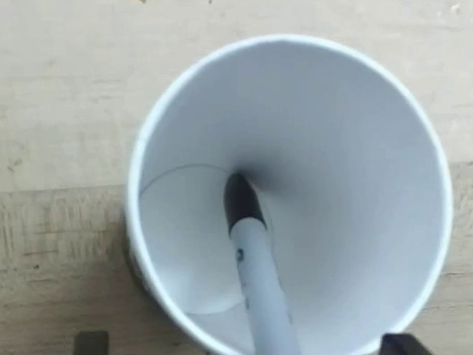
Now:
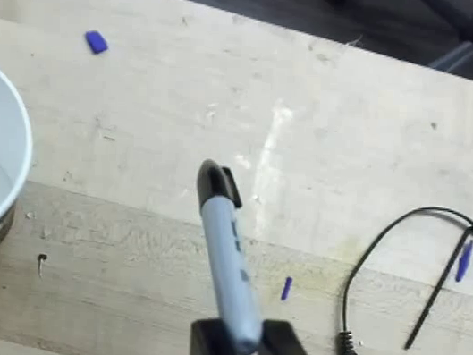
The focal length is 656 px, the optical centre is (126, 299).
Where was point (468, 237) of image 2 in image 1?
out of view
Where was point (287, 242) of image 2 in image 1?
out of view
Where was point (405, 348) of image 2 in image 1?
out of view
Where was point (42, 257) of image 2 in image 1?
hidden
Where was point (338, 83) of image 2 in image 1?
out of view
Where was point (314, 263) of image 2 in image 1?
out of view
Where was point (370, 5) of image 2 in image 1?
out of view
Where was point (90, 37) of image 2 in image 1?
out of view
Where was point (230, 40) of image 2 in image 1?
out of view
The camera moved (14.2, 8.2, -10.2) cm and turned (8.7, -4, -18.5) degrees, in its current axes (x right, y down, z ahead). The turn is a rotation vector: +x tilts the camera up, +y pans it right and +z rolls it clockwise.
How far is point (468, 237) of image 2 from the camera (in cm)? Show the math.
In image 1: out of view, so can't triangulate
Depth ~ 40.1 cm
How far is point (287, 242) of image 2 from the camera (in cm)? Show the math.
In image 1: out of view, so can't triangulate
Depth ~ 39.0 cm
